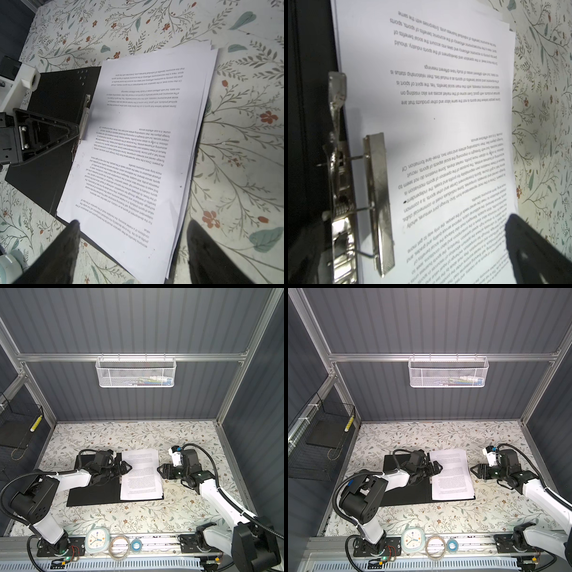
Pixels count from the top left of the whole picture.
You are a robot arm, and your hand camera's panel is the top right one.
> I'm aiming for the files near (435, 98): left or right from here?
Right
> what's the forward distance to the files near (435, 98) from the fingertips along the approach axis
8.1 cm
